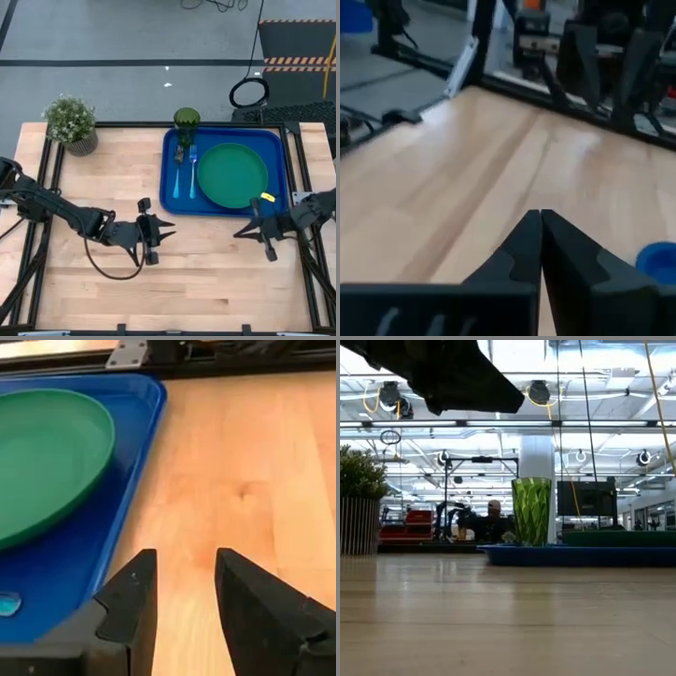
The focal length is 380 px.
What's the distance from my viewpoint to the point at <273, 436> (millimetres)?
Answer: ~408 mm
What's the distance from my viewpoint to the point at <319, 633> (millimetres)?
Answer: ~62 mm
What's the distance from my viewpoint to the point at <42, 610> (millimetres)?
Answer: ~290 mm
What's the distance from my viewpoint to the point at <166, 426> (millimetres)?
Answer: ~448 mm
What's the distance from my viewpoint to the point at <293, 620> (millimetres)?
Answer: ~66 mm
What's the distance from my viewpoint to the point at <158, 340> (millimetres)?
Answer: ~497 mm
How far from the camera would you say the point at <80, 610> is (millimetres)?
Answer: ~70 mm
